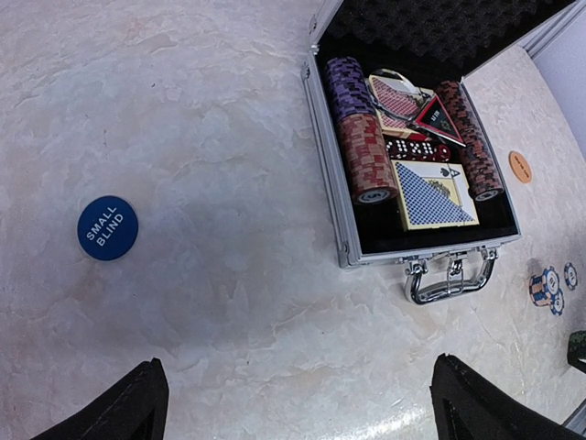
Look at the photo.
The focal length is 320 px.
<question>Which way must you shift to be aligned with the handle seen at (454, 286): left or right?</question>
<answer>right</answer>
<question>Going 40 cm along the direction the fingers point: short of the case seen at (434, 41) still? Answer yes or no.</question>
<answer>no</answer>
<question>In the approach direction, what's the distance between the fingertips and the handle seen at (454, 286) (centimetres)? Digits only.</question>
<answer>14.4</answer>
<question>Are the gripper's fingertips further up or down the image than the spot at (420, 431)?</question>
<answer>up</answer>
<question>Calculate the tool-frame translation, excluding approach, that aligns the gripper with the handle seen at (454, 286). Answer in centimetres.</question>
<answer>14.2 right, 7.9 down</answer>
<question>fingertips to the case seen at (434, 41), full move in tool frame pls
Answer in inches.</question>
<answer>5.9 right, 5.2 up, 11.0 forward</answer>
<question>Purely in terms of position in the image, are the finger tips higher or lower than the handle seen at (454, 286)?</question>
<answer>lower</answer>
